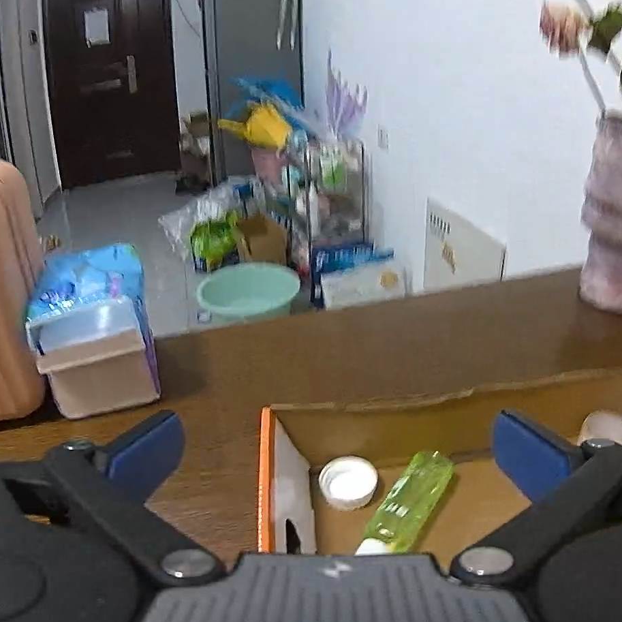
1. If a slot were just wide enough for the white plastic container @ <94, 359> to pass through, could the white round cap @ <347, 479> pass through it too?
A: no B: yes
B
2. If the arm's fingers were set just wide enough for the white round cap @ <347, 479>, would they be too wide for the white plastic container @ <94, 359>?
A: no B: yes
A
